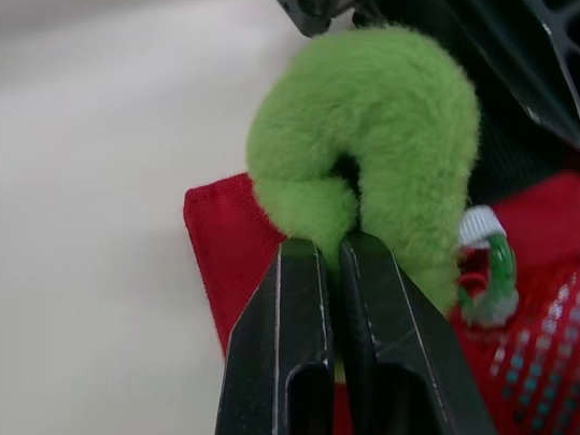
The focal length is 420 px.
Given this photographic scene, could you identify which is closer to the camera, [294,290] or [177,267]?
[294,290]

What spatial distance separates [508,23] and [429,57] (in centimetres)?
1.9

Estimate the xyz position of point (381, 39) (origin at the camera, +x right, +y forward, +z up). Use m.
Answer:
(0.018, 0.085, 0.036)

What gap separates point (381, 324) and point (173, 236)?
0.064 m

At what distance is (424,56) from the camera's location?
82mm

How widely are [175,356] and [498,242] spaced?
0.079m

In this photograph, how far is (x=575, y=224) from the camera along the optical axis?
0.100 m

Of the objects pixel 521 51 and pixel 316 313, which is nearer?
pixel 316 313

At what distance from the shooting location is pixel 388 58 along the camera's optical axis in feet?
0.269

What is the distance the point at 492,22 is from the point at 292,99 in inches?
1.71

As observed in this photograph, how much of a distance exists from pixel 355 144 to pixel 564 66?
4.3 centimetres

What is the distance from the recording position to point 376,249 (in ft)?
0.275

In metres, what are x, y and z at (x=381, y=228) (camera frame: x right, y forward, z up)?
(0.019, 0.088, -0.002)

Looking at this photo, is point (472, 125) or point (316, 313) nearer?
point (316, 313)

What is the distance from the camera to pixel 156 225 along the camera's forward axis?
109mm

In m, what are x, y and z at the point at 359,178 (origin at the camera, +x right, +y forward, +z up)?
(0.015, 0.091, 0.008)

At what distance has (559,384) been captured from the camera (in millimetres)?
96

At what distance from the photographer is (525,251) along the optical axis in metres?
0.101

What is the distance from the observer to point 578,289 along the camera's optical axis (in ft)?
0.326

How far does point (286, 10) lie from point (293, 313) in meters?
0.091

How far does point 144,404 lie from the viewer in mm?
92
